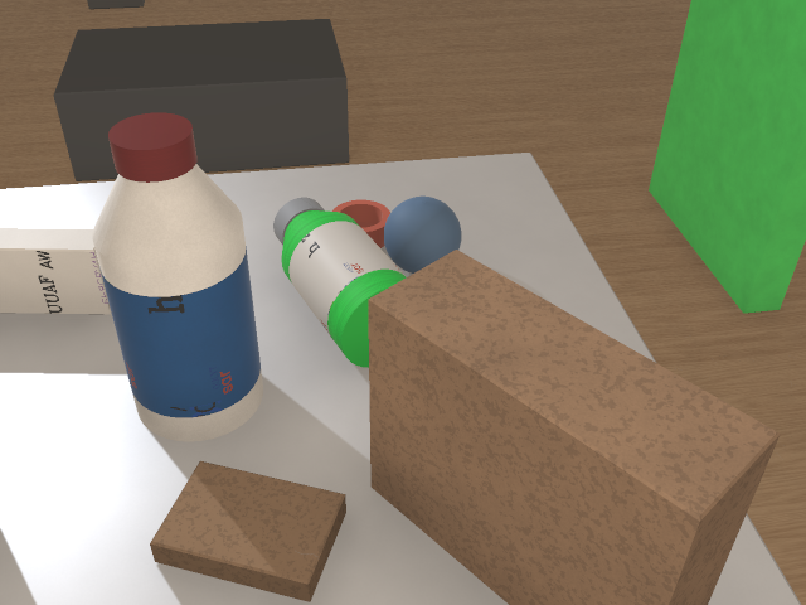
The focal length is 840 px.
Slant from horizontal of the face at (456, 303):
0°
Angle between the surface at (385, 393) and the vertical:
0°
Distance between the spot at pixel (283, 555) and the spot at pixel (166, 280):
4.4 inches
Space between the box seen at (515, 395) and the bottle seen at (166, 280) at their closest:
2.7 inches
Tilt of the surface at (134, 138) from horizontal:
0°
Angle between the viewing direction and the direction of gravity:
52°
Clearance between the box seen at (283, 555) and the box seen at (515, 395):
0.6 inches
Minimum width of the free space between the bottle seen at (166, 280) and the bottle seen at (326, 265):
1.3 inches
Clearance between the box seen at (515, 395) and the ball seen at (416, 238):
4.2 inches
